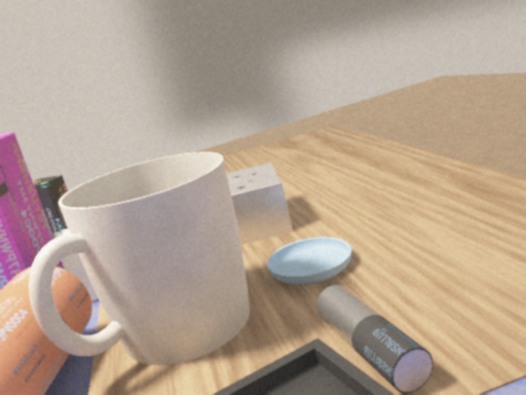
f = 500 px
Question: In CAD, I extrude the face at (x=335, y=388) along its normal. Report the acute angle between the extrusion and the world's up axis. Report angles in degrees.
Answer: 0 deg

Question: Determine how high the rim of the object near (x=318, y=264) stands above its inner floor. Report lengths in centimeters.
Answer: 0.7 cm

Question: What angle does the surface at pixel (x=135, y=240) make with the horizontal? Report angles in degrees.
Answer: 88 deg

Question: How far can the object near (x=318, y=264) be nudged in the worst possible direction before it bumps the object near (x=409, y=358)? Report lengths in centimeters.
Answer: 3.9 cm

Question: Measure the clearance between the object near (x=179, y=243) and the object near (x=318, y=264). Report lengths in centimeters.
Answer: 2.2 cm

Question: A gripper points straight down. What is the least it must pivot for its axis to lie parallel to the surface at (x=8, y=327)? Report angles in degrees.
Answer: 55 deg

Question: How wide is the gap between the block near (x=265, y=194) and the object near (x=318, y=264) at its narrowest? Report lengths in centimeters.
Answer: 4.2 cm

